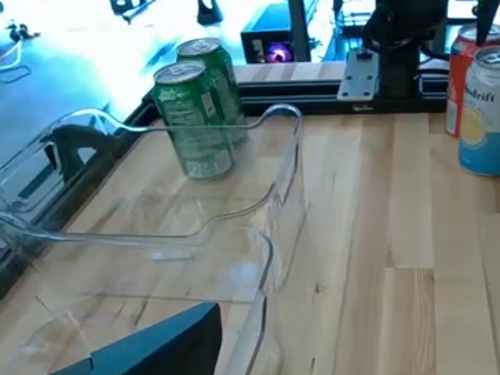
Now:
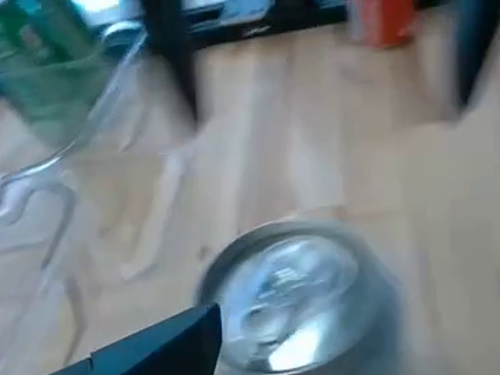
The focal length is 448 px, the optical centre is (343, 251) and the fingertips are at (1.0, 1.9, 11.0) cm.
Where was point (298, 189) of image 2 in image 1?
[395, 247]
